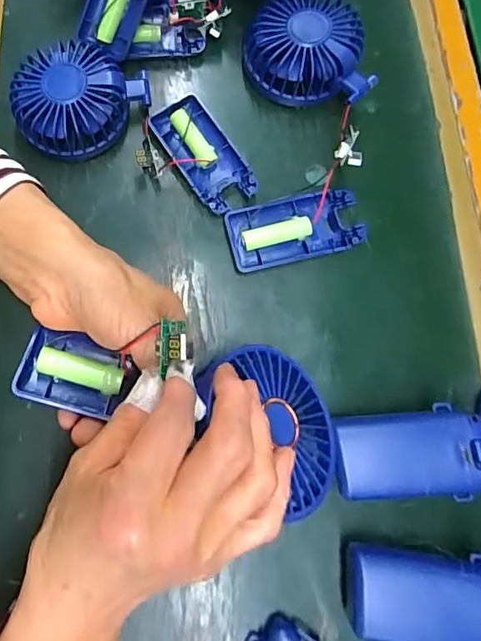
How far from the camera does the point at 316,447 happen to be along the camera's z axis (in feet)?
0.988

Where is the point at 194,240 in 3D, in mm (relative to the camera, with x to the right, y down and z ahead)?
(-34, -62, 344)

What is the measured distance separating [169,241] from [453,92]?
25.5 centimetres

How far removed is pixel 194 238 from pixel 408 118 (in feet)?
0.640

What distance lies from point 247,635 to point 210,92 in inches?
14.17

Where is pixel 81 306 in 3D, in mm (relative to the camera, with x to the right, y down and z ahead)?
(-83, -9, 239)

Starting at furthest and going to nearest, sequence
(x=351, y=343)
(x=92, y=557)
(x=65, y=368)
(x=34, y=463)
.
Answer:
(x=351, y=343)
(x=34, y=463)
(x=65, y=368)
(x=92, y=557)

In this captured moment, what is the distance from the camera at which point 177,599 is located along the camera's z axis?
330 mm

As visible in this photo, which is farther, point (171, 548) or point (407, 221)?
point (407, 221)

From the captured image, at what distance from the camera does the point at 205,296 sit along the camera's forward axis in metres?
0.344

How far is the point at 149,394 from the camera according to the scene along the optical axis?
0.235m

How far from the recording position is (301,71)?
12.66 inches

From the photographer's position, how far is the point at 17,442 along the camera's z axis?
0.317 metres

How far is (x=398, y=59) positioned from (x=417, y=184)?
106 millimetres

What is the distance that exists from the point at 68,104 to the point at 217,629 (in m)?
0.339

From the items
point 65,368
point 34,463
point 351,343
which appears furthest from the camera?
point 351,343

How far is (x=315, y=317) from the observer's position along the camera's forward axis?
0.352 m

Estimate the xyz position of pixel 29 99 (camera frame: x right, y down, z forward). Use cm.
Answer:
(-14.4, -15.2, 27.9)

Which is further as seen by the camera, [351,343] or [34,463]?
[351,343]

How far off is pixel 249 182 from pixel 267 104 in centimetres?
7.3

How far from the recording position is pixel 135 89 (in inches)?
12.17

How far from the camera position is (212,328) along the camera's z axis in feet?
1.122
